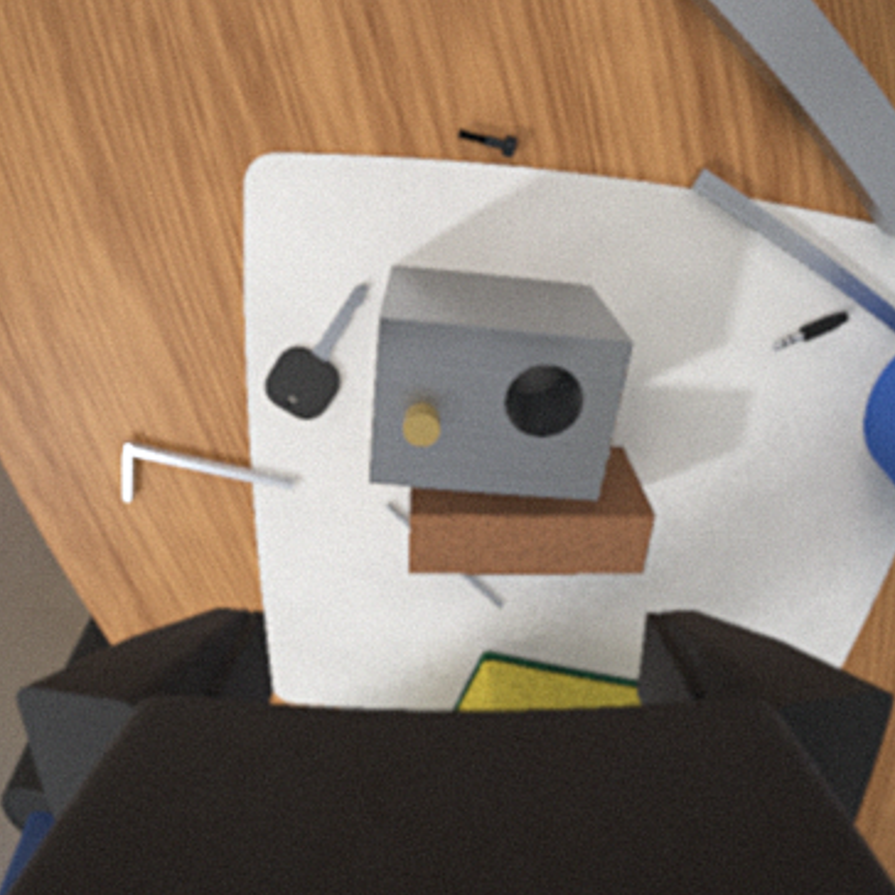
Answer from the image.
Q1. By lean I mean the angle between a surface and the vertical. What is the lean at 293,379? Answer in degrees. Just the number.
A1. 90

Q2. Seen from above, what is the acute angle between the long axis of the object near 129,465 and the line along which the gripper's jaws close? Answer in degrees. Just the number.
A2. 14

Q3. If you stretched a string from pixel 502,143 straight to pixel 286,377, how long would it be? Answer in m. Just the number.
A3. 0.116

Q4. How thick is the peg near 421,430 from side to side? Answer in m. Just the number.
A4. 0.010

